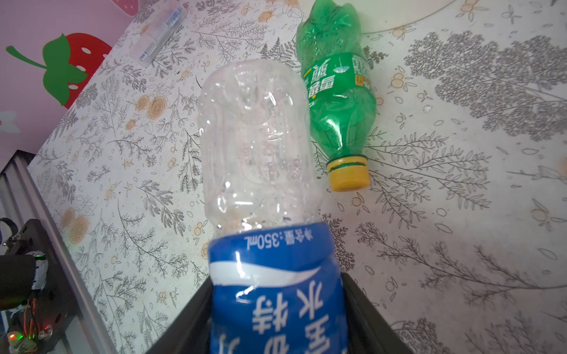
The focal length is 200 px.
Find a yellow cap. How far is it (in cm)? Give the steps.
Location: (349, 177)
Opposite edges: (329, 177), (367, 170)
Apparent size = sqrt((367 - 329)^2 + (177 - 170)^2) = 39 px
Physical size ≈ 2.8 cm
Distance from the camera = focal length * physical size / apparent size = 200 * 2.8 / 39 = 14.4 cm
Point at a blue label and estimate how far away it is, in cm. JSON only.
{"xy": [278, 298], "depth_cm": 6.4}
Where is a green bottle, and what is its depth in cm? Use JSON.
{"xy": [329, 49], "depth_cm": 16.1}
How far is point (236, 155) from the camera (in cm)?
8.6
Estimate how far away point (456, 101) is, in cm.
17.4
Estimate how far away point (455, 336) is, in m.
0.133
